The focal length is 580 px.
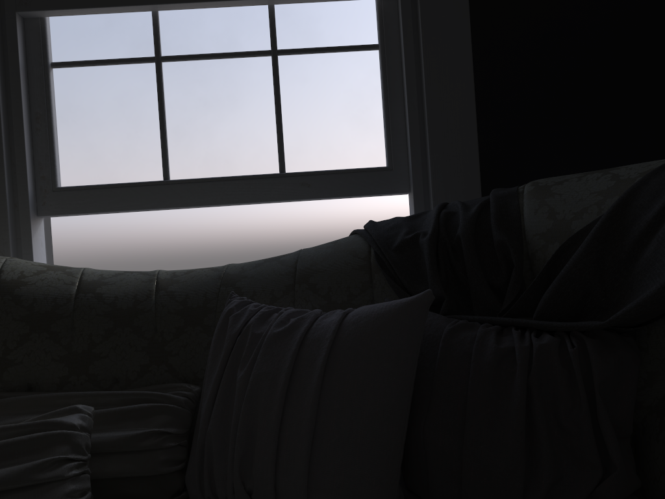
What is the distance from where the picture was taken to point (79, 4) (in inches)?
80.2

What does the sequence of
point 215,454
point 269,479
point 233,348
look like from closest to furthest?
point 269,479 < point 215,454 < point 233,348

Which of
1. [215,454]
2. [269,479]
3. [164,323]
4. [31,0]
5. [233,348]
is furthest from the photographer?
[31,0]

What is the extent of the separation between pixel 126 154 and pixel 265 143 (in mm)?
510

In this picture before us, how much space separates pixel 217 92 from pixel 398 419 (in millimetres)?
1487

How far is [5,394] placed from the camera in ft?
4.55

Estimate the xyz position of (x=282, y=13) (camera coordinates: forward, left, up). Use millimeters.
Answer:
(2137, 184, 919)

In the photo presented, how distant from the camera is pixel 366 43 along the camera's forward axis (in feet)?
7.05

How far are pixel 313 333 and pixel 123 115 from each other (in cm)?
137

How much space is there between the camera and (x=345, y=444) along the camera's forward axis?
1.06 m

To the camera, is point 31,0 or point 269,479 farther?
point 31,0

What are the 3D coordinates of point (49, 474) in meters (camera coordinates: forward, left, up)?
(1.07, 0.53, -0.40)

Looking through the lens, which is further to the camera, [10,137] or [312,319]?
[10,137]

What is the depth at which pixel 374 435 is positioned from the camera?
42.4 inches

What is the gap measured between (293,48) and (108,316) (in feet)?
3.99

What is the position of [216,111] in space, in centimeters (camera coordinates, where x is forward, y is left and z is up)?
(213, 43, 55)

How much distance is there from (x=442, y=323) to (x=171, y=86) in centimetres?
144

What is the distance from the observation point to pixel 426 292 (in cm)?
118

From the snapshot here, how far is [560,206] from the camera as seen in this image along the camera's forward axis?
1.34 metres

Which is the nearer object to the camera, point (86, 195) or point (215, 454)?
point (215, 454)

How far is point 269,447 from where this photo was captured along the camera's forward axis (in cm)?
109

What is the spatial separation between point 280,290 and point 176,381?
1.14 ft

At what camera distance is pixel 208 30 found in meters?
2.13
